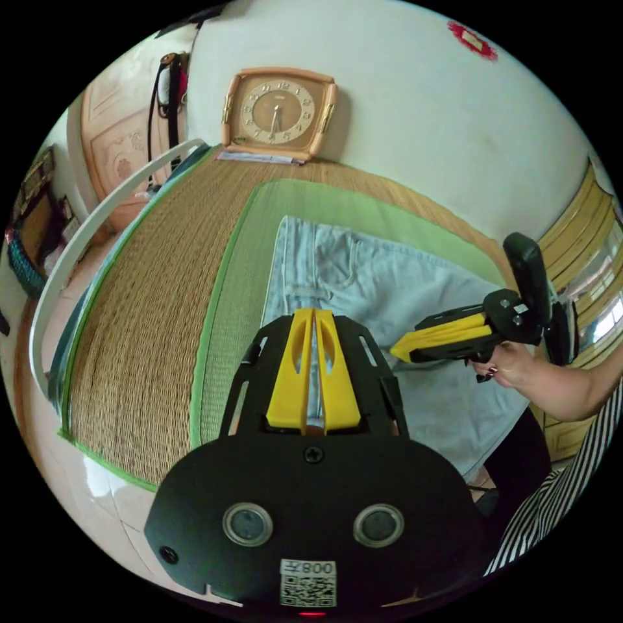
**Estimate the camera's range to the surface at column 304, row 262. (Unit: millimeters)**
Somewhere near 347 mm.

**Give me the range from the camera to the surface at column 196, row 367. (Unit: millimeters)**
Around 233 mm.

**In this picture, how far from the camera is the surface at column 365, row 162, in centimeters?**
70.7 cm from the camera.

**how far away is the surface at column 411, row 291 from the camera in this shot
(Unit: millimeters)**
That's 396 mm.

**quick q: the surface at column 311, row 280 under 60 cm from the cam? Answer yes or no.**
Yes

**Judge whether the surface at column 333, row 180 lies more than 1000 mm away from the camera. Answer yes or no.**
No

